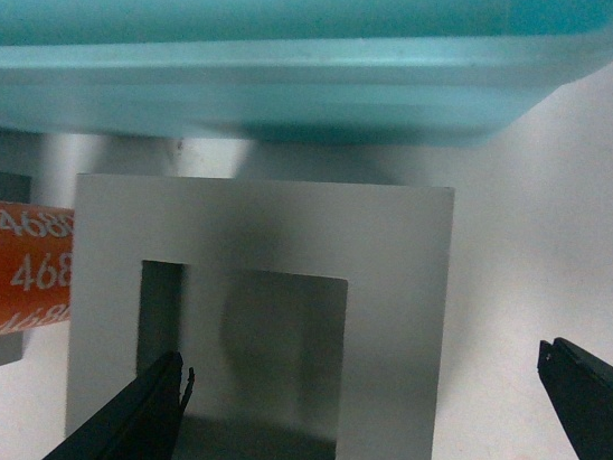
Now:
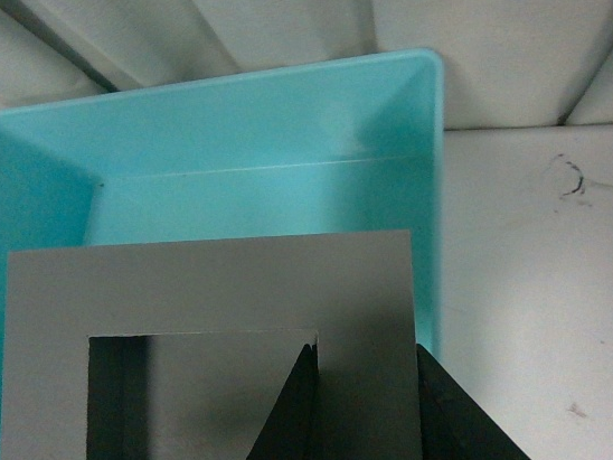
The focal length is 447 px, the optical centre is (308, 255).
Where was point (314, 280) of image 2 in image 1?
moved
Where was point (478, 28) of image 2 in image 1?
out of view
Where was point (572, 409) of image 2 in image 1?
out of view
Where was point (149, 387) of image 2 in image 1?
moved
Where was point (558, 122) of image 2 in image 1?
out of view
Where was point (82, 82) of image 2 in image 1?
out of view
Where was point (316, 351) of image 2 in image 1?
on the gripper
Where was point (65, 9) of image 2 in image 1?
out of view
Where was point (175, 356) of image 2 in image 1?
moved
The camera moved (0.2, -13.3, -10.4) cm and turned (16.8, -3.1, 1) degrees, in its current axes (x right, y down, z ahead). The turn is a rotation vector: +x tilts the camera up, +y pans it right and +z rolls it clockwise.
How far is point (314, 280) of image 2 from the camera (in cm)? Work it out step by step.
In image 1: it moved, so can't triangulate
Depth ≈ 9.2 cm
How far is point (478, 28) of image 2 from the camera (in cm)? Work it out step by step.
In image 1: out of view, so can't triangulate
Depth ≈ 21.2 cm
